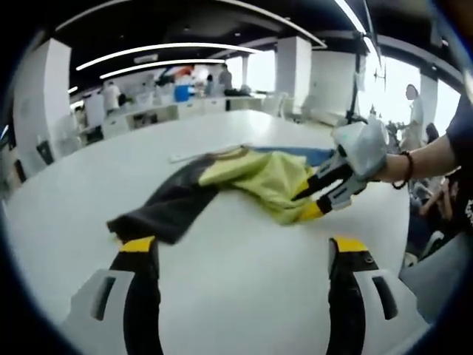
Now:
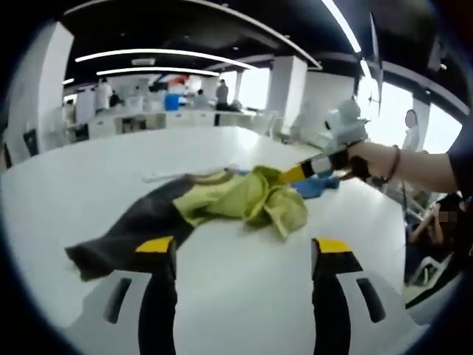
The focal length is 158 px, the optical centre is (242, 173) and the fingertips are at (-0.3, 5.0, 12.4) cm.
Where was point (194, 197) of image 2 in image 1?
[216, 171]
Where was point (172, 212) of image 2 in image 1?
[199, 184]
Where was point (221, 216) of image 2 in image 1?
[241, 186]
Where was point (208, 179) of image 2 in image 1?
[227, 155]
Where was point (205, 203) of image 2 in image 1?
[226, 176]
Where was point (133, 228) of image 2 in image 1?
[168, 198]
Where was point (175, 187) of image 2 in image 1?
[198, 164]
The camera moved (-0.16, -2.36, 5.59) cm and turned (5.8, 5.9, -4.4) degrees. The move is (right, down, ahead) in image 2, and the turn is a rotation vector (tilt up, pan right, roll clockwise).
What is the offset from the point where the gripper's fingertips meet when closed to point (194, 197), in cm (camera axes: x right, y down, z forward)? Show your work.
Same point in image 1: (216, 171)
Lens distortion: too large to triangulate
Estimated depth ≈ 25.3 cm
Right of the camera ≈ -8.0 cm
Down from the camera ≈ 3.9 cm
Offset = (right, down, depth) − fingertips = (-8.0, 3.9, 25.3) − (-0.3, 5.0, 12.4) = (-7.7, -1.1, 12.9) cm
If I closed now, would that point be between the fingertips? no
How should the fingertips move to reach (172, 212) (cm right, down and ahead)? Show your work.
Same point in image 1: (199, 184)
Lens distortion: too large to triangulate
Estimated depth ≈ 23.6 cm
Right of the camera ≈ -11.5 cm
Down from the camera ≈ 6.4 cm
Offset = (right, down, depth) − fingertips = (-11.5, 6.4, 23.6) − (-0.3, 5.0, 12.4) = (-11.2, 1.4, 11.2) cm
If I closed now, would that point be between the fingertips? no
